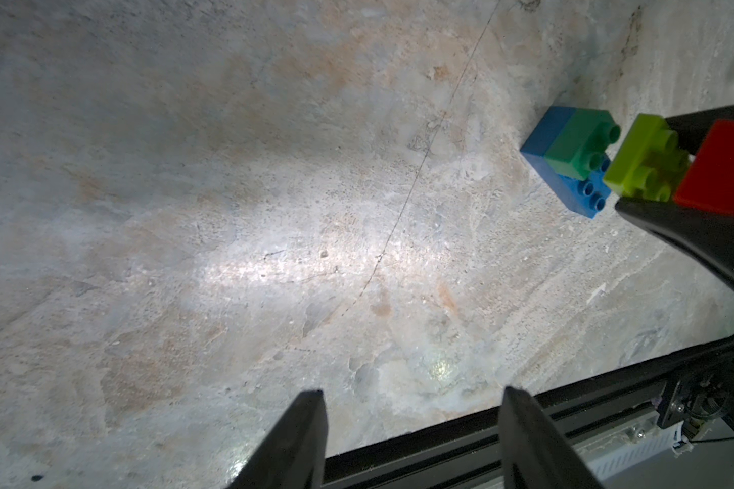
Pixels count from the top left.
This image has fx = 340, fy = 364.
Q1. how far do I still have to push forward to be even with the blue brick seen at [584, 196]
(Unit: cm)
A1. About 11.3 centimeters

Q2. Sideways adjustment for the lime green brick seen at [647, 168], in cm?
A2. Right 10.7 centimeters

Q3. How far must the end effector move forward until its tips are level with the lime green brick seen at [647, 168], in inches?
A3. About 3.3 inches

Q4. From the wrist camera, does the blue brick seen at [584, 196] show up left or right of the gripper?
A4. Right

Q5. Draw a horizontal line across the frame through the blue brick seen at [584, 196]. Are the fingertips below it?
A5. Yes

